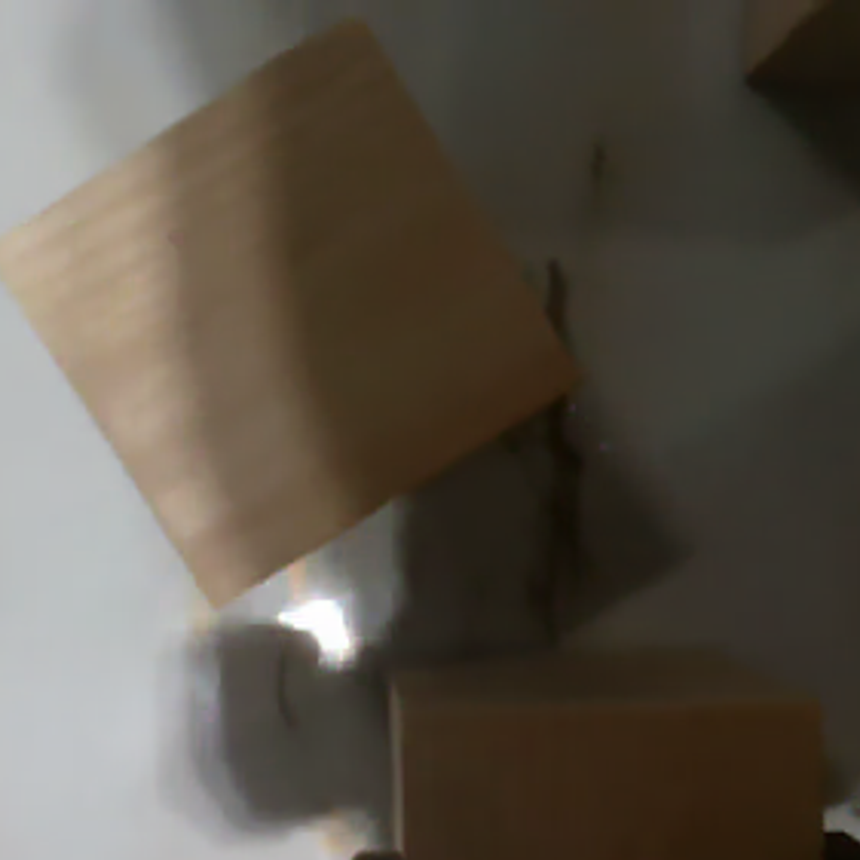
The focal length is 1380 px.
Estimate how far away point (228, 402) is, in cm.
18.8
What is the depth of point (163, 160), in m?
0.19
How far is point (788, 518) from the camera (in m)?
0.25
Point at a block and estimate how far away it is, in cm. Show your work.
Position in the image: (276, 301)
Opposite edges: (102, 428), (466, 197)
Span in the image = sqrt((466 - 102)^2 + (428 - 197)^2) = 431 px
Physical span ≈ 5.8 cm
Depth = focal length * physical span / span in the image = 1380 * 5.8 / 431 = 18.6 cm
